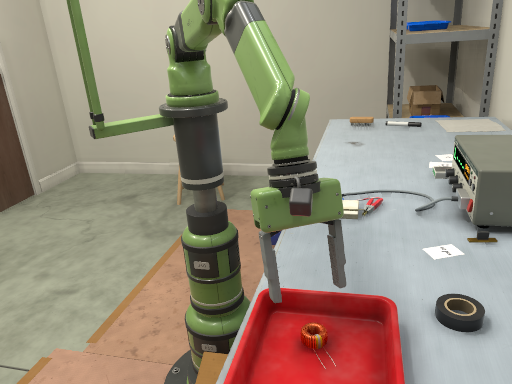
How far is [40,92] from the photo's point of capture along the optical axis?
10.933ft

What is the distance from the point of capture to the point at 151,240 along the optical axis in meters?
2.44

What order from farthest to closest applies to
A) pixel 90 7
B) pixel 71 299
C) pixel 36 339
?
1. pixel 90 7
2. pixel 71 299
3. pixel 36 339

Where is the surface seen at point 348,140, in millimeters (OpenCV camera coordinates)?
(334, -186, 1525)

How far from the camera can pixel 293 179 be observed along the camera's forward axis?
1.685 feet

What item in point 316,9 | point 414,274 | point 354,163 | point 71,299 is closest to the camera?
point 414,274

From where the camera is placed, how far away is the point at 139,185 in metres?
3.35

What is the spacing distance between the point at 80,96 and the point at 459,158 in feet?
10.77

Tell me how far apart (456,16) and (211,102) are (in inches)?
85.08

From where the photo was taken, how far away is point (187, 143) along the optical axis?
3.377 feet

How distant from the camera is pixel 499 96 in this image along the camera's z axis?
1720mm

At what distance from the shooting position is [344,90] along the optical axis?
2971 millimetres

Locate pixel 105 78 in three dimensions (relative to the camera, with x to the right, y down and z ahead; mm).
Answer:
(-1213, -915, 3401)

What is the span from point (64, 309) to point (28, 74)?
2138 mm

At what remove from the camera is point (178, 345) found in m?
1.60

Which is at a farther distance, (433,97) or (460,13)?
(460,13)

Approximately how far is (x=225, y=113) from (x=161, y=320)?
6.218 ft

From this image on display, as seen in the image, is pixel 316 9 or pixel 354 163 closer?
pixel 354 163

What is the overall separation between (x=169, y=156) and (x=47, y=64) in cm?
121.0

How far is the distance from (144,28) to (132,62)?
281mm

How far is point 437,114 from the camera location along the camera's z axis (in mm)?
2376

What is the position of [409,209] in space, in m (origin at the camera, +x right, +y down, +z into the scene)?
(0.345, 0.039, 0.947)

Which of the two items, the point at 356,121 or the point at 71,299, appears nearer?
the point at 356,121
